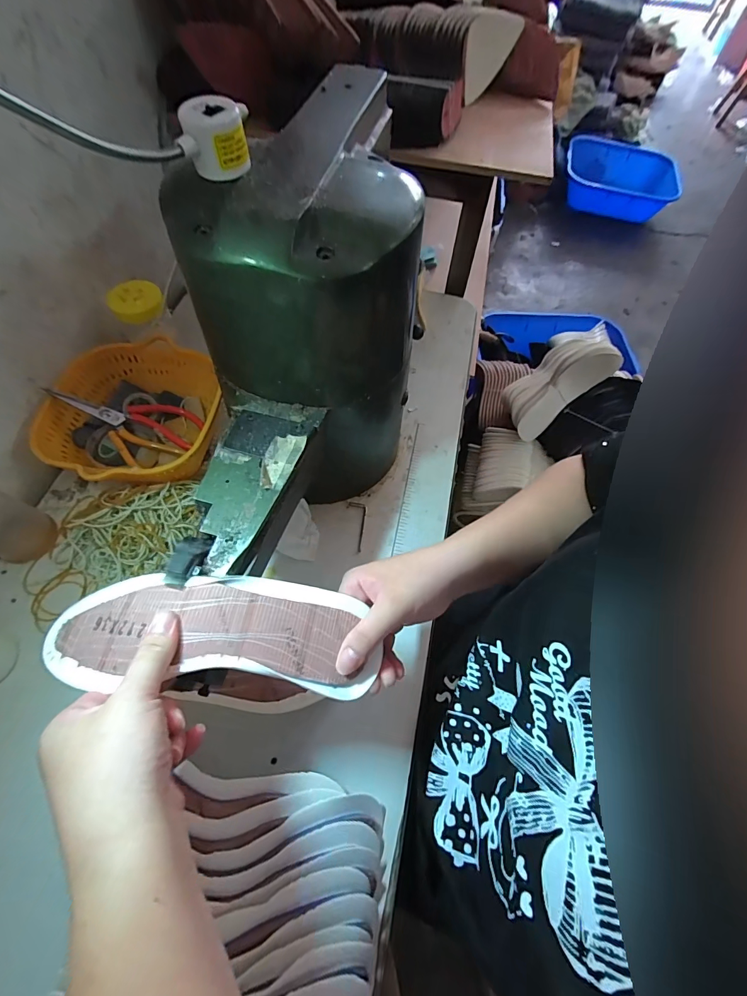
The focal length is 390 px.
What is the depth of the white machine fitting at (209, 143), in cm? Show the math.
Edges: (213, 95), (213, 182)
Physical size ≈ 6.0 cm
Size in the image = 182 − 95 = 87 px
Distance from the camera = focal length × physical size / size in the image = 390 × 6.0 / 87 = 26.9 cm
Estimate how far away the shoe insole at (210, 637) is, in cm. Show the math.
Edges: (43, 641), (382, 651)
Physical size ≈ 24.2 cm
Size in the image = √((382 − 43)² + (651 − 641)²) = 339 px
Distance from the camera = focal length × physical size / size in the image = 390 × 24.2 / 339 = 27.8 cm
